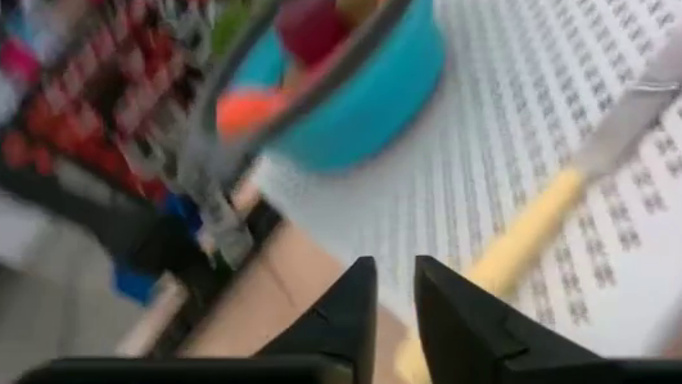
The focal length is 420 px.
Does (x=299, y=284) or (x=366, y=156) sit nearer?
(x=366, y=156)

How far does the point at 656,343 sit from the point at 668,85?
0.337ft

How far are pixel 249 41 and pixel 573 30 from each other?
0.788 ft

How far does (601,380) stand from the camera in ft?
0.118

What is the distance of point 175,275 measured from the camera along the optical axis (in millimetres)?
536

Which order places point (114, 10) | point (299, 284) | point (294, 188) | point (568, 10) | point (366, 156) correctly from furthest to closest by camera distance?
1. point (114, 10)
2. point (299, 284)
3. point (294, 188)
4. point (366, 156)
5. point (568, 10)

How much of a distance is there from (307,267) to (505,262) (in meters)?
0.342

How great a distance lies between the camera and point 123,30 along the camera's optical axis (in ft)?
5.823

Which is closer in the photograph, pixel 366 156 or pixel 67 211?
pixel 366 156

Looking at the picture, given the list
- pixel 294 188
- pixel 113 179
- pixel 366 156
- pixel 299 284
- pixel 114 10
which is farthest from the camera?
pixel 113 179

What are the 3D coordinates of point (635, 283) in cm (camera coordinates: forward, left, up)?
(13.2, -9.7, -3.0)

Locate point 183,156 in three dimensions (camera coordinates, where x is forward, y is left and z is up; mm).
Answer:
(267, 101, 23)

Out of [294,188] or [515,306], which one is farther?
[294,188]

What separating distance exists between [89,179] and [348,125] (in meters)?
2.427

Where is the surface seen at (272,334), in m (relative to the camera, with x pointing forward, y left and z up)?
(0.457, 0.075, -0.158)

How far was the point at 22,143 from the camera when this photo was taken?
6.714 ft

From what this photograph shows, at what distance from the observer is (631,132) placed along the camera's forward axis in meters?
0.161

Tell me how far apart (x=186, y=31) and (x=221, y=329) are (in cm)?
169.9

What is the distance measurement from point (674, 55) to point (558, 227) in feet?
0.284

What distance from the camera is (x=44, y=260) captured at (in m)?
4.072

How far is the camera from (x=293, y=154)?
25.4cm

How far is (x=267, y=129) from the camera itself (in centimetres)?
20.6

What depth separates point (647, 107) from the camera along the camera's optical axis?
16.1 cm
